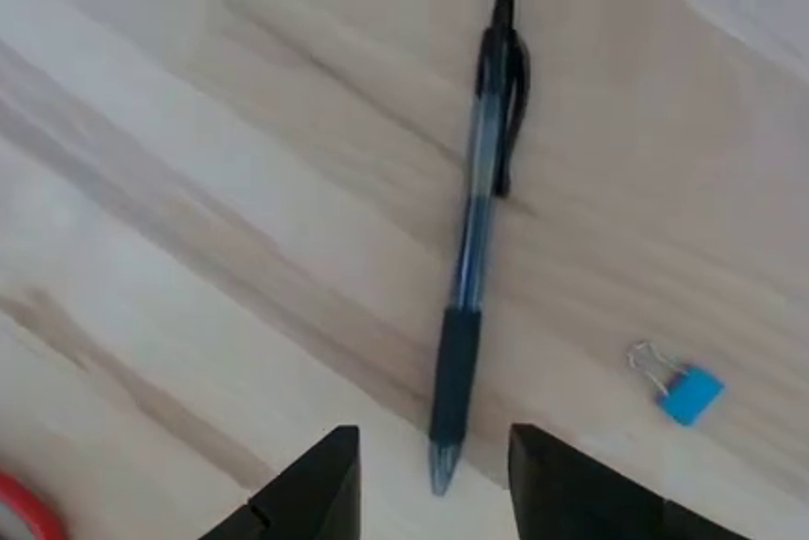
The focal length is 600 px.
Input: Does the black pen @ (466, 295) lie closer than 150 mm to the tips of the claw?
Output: Yes
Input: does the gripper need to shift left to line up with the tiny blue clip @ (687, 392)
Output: No
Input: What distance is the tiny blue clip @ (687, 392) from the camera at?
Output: 164 mm
